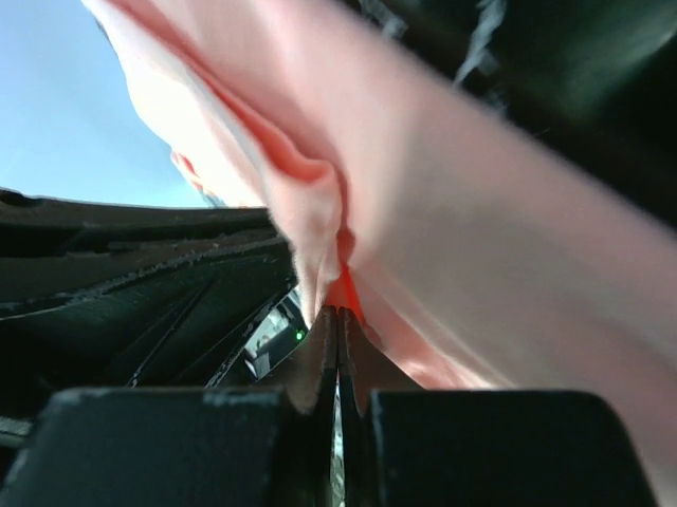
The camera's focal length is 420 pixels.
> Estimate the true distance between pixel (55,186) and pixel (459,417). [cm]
approx 60.7 cm
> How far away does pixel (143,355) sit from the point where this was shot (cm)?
Somewhere near 11.5 cm.
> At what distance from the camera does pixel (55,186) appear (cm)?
It's 50.7 cm away.
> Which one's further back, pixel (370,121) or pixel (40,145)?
Pixel (40,145) is more distant.
